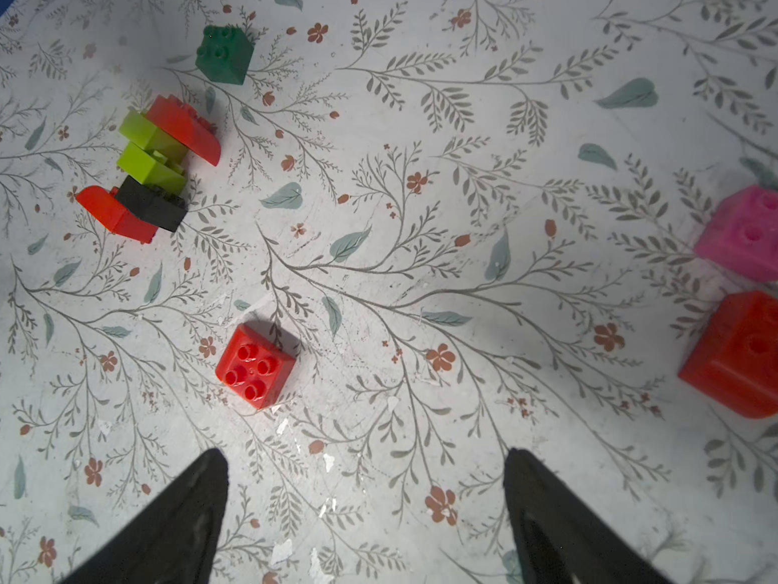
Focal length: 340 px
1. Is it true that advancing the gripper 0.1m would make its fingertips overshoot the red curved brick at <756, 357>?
yes
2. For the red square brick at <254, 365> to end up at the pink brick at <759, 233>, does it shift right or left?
right
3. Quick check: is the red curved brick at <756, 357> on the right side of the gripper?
yes
